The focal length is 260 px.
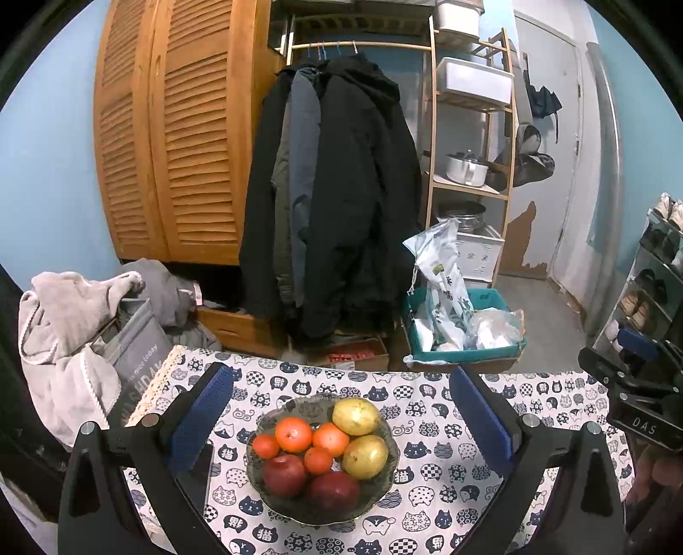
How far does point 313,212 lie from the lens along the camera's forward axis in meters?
0.58

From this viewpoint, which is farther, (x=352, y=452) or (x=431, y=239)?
(x=431, y=239)

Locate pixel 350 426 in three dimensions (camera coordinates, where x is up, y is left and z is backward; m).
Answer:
(-0.216, -0.017, -0.371)

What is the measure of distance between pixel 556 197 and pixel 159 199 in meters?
2.24

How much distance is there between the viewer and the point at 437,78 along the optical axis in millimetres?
587

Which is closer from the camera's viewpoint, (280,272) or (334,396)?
(334,396)

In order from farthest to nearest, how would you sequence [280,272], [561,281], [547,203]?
[561,281]
[547,203]
[280,272]

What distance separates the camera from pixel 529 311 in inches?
51.99

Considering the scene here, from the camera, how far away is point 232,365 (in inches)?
20.90

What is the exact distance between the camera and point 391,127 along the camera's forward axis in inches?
28.12

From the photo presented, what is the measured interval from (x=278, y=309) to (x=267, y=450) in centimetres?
45.1

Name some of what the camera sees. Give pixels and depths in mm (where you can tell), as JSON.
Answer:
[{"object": "shallow dark glass bowl", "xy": [386, 478]}, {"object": "cat-print tablecloth", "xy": [431, 483], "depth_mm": 317}]

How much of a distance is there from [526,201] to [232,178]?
173.9cm

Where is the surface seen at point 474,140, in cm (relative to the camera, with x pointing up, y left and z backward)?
(62.3, -56.9, -87.2)

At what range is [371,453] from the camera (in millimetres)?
335

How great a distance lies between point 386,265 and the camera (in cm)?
69.5

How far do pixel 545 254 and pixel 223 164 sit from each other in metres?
2.10

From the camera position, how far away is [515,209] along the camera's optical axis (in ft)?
4.64
